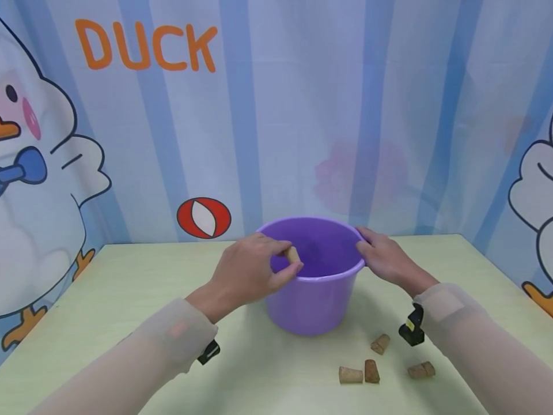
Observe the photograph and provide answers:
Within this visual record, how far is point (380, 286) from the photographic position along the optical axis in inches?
26.79

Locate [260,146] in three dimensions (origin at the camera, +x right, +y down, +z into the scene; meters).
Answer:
(-0.037, -0.159, 0.696)

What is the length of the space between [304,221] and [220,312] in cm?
33.7

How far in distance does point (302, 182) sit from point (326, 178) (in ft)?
0.199

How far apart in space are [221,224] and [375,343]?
0.476 m

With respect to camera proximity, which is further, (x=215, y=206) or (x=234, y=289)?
(x=215, y=206)

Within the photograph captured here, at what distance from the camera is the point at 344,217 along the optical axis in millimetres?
802

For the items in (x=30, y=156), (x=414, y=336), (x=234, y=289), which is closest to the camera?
(x=234, y=289)

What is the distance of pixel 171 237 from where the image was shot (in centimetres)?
82.0

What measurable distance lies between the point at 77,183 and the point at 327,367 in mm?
693

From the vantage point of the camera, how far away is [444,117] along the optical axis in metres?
0.676

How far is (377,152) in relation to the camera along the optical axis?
0.698 meters

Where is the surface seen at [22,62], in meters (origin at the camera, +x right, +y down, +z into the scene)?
(-0.481, -0.302, 0.559)

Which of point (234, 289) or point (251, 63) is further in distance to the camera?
point (251, 63)

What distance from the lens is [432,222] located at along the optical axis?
2.711 ft

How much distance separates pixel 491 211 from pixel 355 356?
0.516 metres

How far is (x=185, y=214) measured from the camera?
781 mm

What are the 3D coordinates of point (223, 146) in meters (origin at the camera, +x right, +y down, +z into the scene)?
(-0.123, -0.156, 0.690)

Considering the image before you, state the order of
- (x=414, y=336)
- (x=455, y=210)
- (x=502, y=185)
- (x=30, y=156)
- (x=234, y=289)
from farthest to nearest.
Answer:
(x=455, y=210) > (x=502, y=185) > (x=30, y=156) > (x=414, y=336) > (x=234, y=289)

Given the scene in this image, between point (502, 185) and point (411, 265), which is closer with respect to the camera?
point (411, 265)

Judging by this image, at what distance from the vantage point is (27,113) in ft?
1.725

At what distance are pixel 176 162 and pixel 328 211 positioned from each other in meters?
0.412

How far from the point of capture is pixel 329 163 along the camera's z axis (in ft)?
2.396
